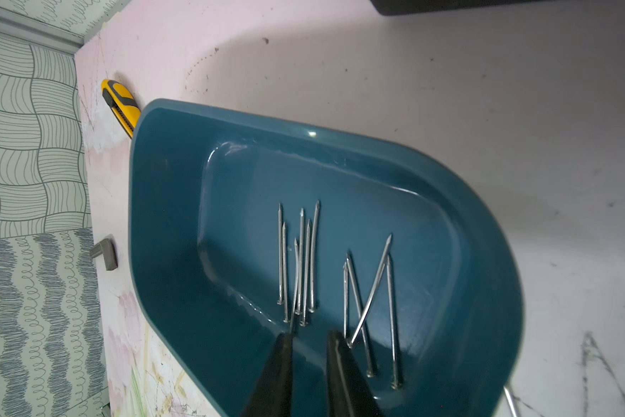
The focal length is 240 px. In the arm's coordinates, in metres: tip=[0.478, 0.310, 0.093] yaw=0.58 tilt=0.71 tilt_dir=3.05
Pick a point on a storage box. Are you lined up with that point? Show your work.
Storage box: at (168, 221)
Spot straight below the gripper: (367, 290)
Gap right in the image ≈ -0.176 m
Gap up in the image ≈ 0.034 m
Image right, in the arm's axes = (cos(yaw), sin(yaw)) = (cos(0.58), sin(0.58)) = (0.836, 0.548)
Image up, in the arm's axes = (-sin(yaw), cos(yaw)) = (-0.548, 0.836)
Move = gap right * image right + gap up * image up = -0.176 * (0.836, 0.548) + 0.034 * (-0.548, 0.836) = (-0.166, -0.068) m
New position = tip + move = (0.478, 0.310) + (-0.166, -0.068) = (0.312, 0.242) m
Length of the move = sqrt((-0.166)^2 + (-0.068)^2) = 0.179 m
Lined up (within 0.02 m)? 0.179 >= 0.02, so no
